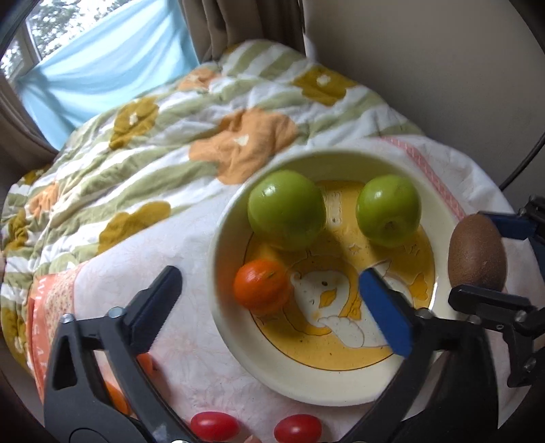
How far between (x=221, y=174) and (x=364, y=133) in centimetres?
34.9

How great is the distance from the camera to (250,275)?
12.5cm

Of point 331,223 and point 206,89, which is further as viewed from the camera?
point 206,89

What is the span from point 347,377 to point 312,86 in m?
0.733

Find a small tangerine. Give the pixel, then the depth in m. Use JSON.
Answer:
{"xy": [262, 289], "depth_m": 0.119}

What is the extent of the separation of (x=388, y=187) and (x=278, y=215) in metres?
0.078

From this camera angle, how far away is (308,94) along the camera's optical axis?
58.3 cm

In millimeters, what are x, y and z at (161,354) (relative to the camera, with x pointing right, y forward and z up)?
(-94, 127, -125)

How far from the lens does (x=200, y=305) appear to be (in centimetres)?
15.0

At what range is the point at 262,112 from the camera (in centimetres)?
53.5

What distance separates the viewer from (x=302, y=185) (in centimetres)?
13.6

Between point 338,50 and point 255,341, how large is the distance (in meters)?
1.127

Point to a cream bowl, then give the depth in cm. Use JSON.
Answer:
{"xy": [238, 344], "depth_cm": 10.5}

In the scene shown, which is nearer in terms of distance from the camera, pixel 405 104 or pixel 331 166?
pixel 331 166

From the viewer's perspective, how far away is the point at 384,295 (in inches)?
3.14

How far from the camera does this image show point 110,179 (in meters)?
0.499

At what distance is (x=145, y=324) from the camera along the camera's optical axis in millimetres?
66

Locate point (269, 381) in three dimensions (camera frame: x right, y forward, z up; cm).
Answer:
(-0.1, 9.0, -10.0)

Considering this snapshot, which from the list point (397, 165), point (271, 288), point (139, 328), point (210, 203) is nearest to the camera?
point (139, 328)
